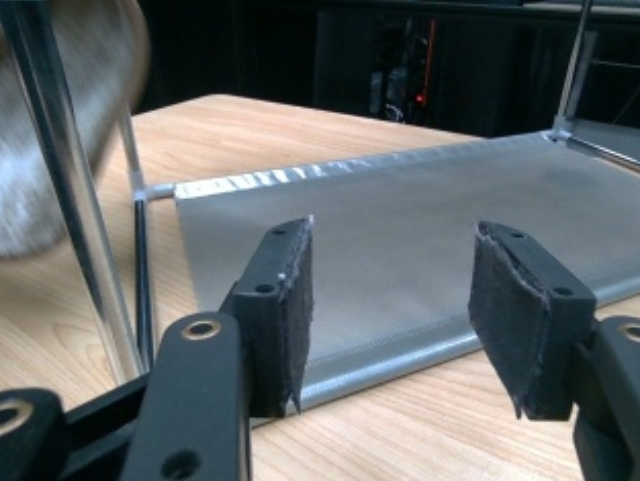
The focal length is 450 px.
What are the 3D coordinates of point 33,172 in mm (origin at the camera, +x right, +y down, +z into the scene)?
(-152, -36, 249)

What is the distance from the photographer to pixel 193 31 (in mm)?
1409

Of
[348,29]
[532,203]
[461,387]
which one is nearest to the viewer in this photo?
[461,387]

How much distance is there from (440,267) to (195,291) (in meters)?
0.161

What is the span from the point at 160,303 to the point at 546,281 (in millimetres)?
244

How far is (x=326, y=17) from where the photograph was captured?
1405 mm

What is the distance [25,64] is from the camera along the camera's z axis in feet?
0.364

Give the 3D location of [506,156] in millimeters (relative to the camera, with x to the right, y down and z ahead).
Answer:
(205, -92, 474)

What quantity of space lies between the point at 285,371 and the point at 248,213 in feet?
0.989

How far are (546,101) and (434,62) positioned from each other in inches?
19.54

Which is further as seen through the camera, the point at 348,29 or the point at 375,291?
the point at 348,29

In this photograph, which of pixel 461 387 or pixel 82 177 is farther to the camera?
pixel 461 387

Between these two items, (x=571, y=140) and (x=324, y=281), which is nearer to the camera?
(x=324, y=281)

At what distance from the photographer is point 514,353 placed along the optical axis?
82mm

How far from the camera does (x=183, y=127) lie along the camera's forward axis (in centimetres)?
58.2

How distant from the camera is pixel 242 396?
2.41 inches

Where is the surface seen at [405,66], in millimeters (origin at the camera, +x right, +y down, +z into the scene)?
(379, -762, 1922)

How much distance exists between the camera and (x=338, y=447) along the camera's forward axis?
7.40 inches

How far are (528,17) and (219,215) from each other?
39.24 inches

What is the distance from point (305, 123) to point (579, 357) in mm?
552

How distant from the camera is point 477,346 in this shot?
0.231 m

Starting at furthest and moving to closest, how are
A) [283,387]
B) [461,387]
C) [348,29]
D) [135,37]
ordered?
[348,29] → [135,37] → [461,387] → [283,387]

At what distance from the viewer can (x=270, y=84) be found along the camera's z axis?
1.589m
